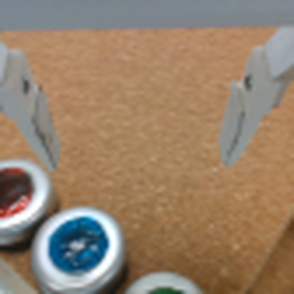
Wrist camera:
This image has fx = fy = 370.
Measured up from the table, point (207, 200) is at 0 mm.
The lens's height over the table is 297 mm.
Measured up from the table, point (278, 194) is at 0 mm.
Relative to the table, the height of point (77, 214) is 42 mm.
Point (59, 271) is 42 mm above the table.
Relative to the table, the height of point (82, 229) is 45 mm.
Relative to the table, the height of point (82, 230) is 45 mm.
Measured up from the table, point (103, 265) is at 39 mm.
